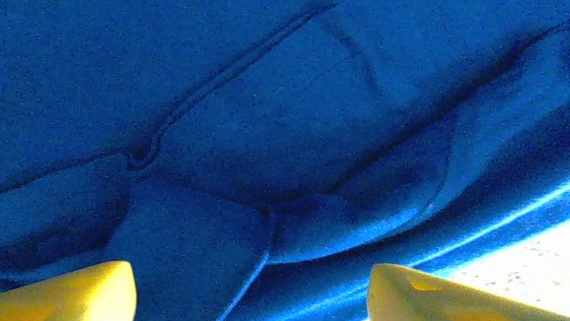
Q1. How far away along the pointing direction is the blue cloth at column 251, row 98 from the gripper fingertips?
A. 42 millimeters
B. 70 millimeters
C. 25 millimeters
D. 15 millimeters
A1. B

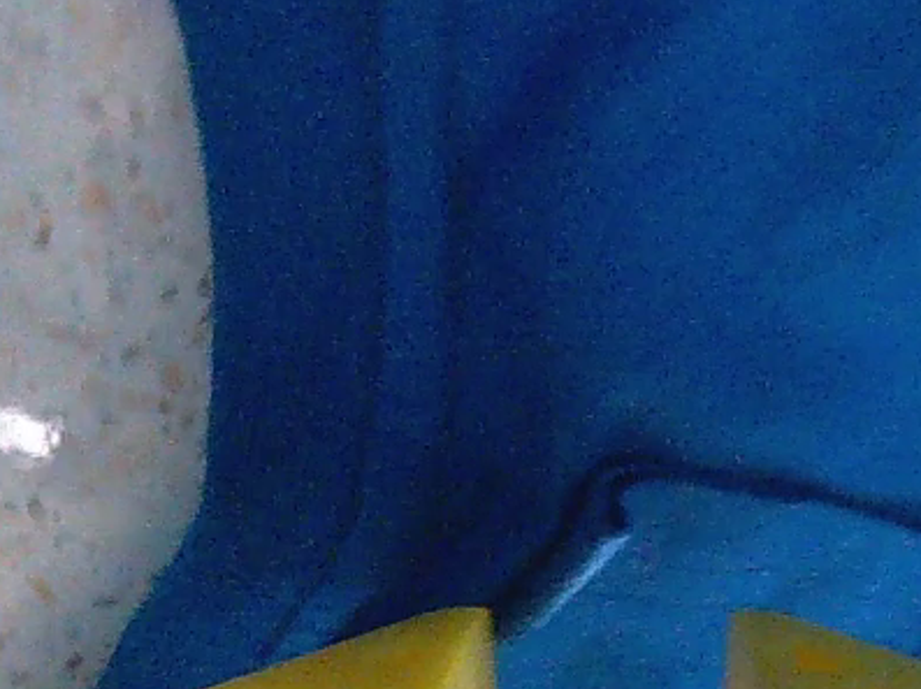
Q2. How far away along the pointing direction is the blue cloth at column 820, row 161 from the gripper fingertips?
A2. 28 millimeters.

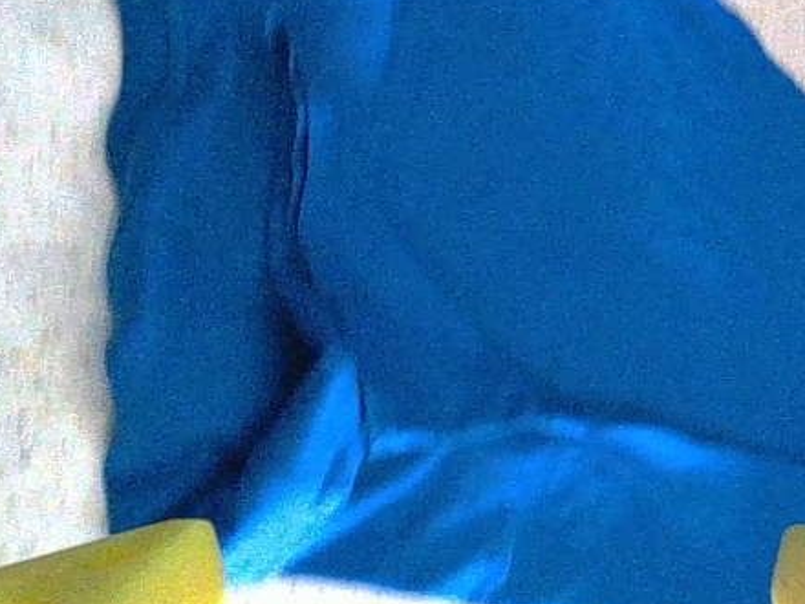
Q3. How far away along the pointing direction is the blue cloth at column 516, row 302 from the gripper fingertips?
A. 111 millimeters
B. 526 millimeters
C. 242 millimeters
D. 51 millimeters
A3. C

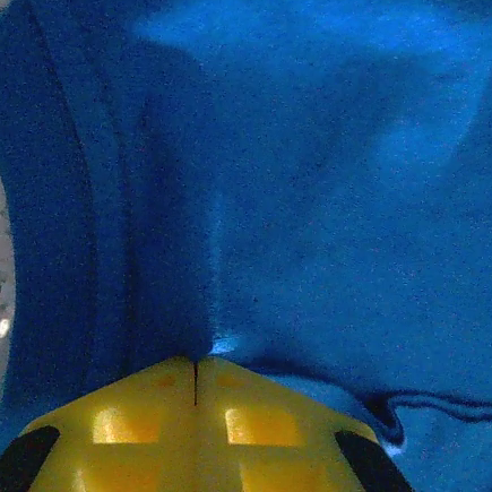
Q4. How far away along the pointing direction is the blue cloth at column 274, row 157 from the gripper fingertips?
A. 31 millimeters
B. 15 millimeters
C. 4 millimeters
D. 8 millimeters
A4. A

